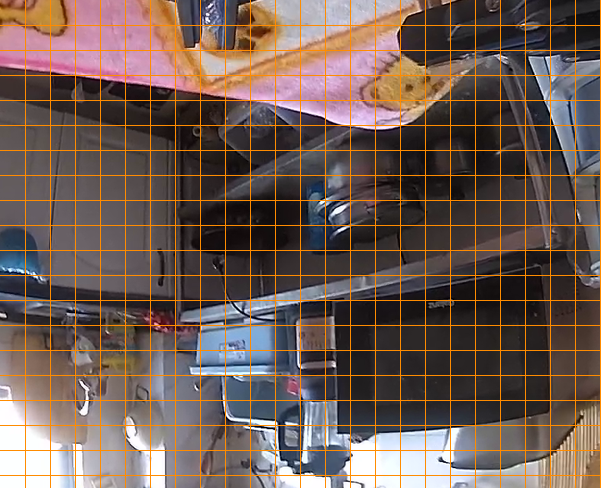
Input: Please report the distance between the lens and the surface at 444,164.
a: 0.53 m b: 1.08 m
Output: b
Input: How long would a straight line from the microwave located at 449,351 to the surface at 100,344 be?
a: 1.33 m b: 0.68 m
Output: a
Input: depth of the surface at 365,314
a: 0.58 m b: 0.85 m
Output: b
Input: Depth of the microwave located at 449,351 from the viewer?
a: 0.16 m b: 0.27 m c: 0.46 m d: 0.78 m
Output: d
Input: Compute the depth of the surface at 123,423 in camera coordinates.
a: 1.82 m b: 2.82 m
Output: a
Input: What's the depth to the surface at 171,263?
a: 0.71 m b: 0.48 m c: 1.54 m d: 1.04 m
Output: c
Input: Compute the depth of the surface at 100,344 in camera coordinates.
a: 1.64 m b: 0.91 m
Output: a
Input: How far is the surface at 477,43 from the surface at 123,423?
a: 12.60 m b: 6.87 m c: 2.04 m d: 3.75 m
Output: c
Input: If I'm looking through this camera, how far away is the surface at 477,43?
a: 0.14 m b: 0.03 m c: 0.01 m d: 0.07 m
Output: a
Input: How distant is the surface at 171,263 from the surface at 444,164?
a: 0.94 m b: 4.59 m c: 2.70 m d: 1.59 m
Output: a
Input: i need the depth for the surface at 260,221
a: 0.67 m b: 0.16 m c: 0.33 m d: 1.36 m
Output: d
